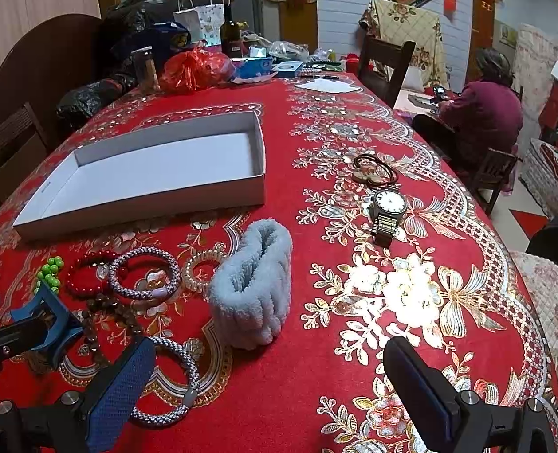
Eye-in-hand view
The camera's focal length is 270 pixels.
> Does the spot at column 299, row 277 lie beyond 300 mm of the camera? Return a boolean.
false
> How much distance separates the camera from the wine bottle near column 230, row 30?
~845 mm
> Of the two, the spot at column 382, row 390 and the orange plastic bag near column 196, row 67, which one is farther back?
the orange plastic bag near column 196, row 67
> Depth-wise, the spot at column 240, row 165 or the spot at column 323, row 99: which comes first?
the spot at column 240, row 165
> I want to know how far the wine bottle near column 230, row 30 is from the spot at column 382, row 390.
~1141 mm
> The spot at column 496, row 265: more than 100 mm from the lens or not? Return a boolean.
true
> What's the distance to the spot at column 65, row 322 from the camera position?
~146 mm
